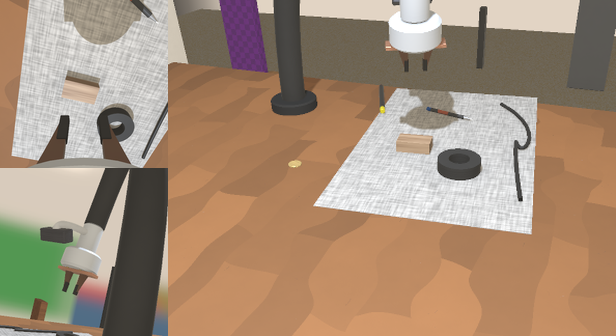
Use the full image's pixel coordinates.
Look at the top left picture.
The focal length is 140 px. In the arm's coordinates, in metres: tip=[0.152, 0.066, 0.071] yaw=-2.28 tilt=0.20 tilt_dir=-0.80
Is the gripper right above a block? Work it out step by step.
Block: at (80, 90)
Going straight down, the gripper lands at: (82, 70)
Gap right in the image ≈ -0.003 m
Gap up in the image ≈ -0.027 m
Image right, in the arm's axes = (cos(yaw), sin(yaw)) = (cos(-2.28), sin(-2.28)) = (-0.651, -0.759)
Image up, in the arm's axes = (-sin(yaw), cos(yaw)) = (0.759, -0.651)
Move = gap right · image right + gap up · image up = -0.003 · (-0.651, -0.759) + (-0.027) · (0.759, -0.651) = (-0.019, 0.020) m
Target = tip + move = (0.152, 0.066) + (-0.019, 0.020) = (0.133, 0.086) m
Distance to move = √((-0.019)² + 0.020²) = 0.028 m
Lined up (within 0.02 m)? 0.028 ≥ 0.02, so no
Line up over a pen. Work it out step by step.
Pen: at (143, 8)
Going straight down, the gripper lands at: (82, 70)
Gap right in the image ≈ 0.081 m
Gap up in the image ≈ 0.087 m
Image right, in the arm's axes = (cos(yaw), sin(yaw)) = (cos(-2.28), sin(-2.28)) = (-0.651, -0.759)
Image up, in the arm's axes = (-sin(yaw), cos(yaw)) = (0.759, -0.651)
Move = gap right · image right + gap up · image up = 0.081 · (-0.651, -0.759) + 0.087 · (0.759, -0.651) = (0.013, -0.118) m
Target = tip + move = (0.152, 0.066) + (0.013, -0.118) = (0.165, -0.052) m
Distance to move = √(0.013² + (-0.118)²) = 0.119 m
Lined up before the move (within 0.02 m)? 0.119 ≥ 0.02, so no
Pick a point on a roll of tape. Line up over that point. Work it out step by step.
Roll of tape: at (121, 117)
Going straight down, the gripper lands at: (82, 70)
Gap right in the image ≈ 0.067 m
Gap up in the image ≈ -0.080 m
Image right, in the arm's axes = (cos(yaw), sin(yaw)) = (cos(-2.28), sin(-2.28)) = (-0.651, -0.759)
Image up, in the arm's axes = (-sin(yaw), cos(yaw)) = (0.759, -0.651)
Move = gap right · image right + gap up · image up = 0.067 · (-0.651, -0.759) + (-0.080) · (0.759, -0.651) = (-0.104, 0.001) m
Target = tip + move = (0.152, 0.066) + (-0.104, 0.001) = (0.048, 0.067) m
Distance to move = √((-0.104)² + 0.001²) = 0.104 m
Lined up before the move (within 0.02 m)? 0.104 ≥ 0.02, so no
